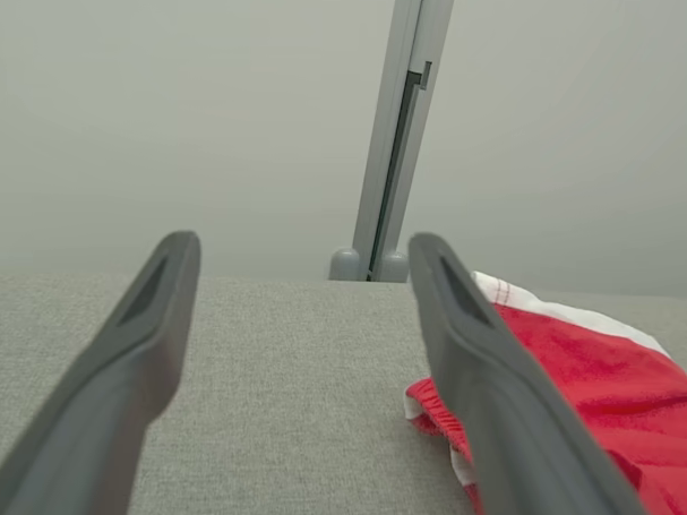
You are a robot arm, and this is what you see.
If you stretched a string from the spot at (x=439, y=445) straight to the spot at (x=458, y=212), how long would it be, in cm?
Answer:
51.2 centimeters
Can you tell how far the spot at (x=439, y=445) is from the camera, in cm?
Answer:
30.2 centimeters
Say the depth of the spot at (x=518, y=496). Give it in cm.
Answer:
6.5 centimeters
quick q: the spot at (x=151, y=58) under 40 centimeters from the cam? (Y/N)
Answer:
N
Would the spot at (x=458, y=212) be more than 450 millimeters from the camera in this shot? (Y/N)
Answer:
Y
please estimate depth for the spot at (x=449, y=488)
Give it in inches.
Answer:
10.9 inches
